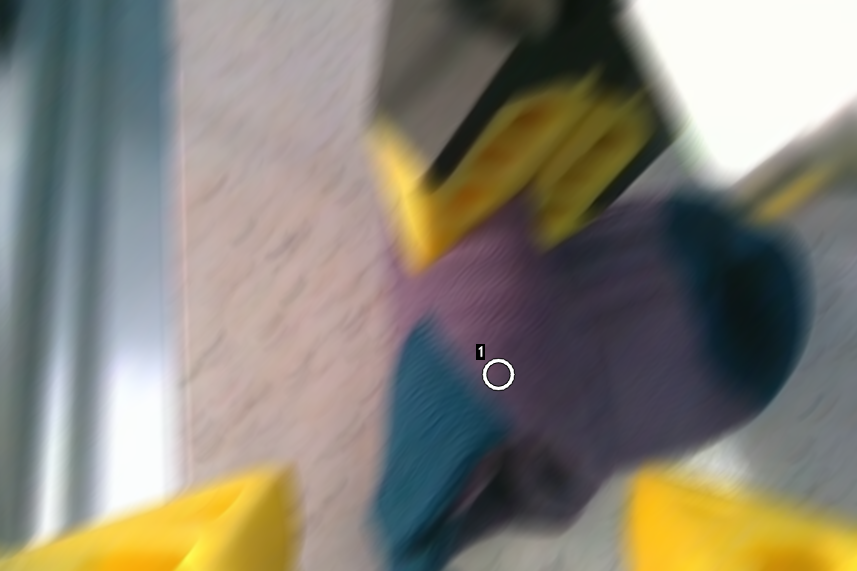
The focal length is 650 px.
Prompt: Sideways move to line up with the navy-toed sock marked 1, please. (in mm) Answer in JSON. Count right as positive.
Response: {"right_mm": 8}

